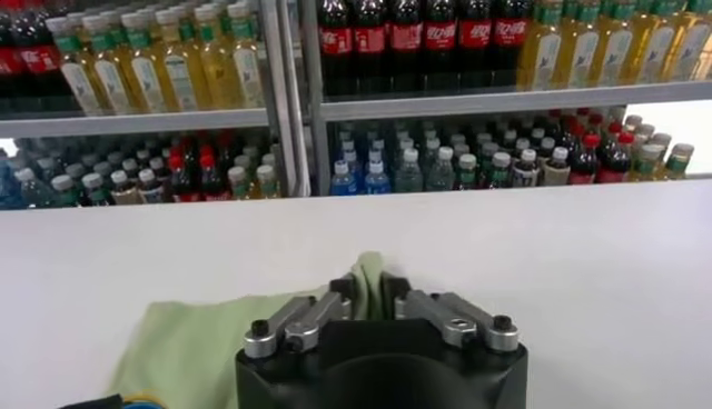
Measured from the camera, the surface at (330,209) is 462 mm away.
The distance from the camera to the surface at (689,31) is 688 mm.
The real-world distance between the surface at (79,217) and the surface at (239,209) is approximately 211 mm.
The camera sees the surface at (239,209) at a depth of 471 mm.
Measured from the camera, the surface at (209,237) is 434 mm away.
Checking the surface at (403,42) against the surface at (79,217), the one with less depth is the surface at (79,217).
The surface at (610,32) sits 695 mm from the camera.
